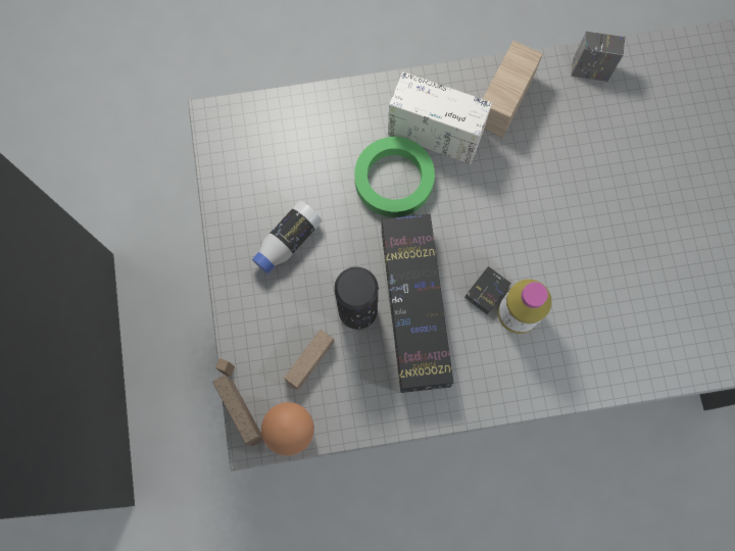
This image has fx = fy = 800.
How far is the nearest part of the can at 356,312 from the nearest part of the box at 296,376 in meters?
0.026 m
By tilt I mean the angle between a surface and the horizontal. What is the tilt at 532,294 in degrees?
0 deg
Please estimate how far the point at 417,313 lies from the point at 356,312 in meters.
0.102 m
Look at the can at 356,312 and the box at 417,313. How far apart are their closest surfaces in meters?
0.017 m
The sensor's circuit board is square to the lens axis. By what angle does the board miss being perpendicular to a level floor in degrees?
75 deg
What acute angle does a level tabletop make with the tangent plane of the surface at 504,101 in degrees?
0 deg
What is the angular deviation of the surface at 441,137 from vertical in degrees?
0 deg
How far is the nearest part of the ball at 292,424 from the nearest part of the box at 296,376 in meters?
0.021 m
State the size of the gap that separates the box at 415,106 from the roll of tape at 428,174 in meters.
0.006 m
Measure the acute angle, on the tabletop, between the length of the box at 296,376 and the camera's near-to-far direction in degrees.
37 deg
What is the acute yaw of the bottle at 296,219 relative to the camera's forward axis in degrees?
41 deg
